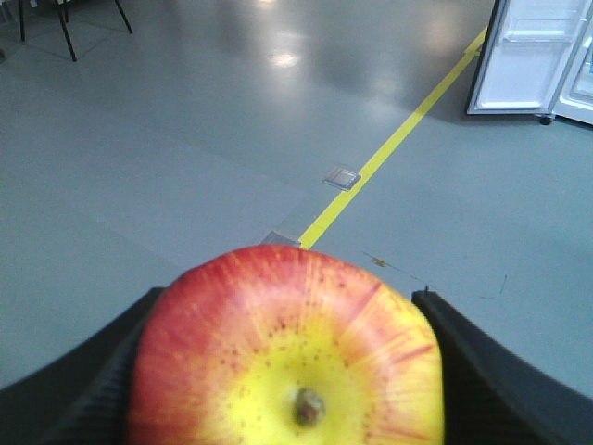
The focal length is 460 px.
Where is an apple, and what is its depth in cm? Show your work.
Pixel: (274, 345)
Endpoints: (139, 344), (437, 344)
Size in the image = 437 − 139 = 298 px
True size ≈ 6.2 cm
Distance from the camera = focal length × true size ÷ size in the image = 460 × 6.2 ÷ 298 = 9.6 cm
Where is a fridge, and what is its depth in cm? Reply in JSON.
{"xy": [534, 69], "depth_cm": 199.0}
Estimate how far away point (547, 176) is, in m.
1.866
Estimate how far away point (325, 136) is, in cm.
208.7
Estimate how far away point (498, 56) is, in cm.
193.3
